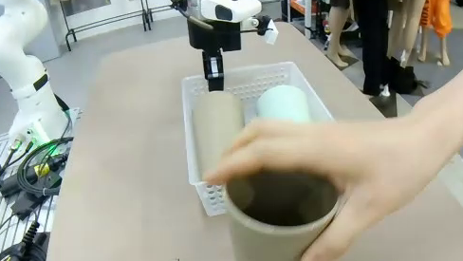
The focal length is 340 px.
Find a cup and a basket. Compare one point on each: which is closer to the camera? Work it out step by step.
Cup: pixel (283, 102), depth ≈ 49.0 cm
Basket: pixel (247, 83), depth ≈ 63.2 cm
Comparison: 49.0 < 63.2
Answer: cup
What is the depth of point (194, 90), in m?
0.608
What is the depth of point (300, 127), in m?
0.225
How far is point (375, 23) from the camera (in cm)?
186.5
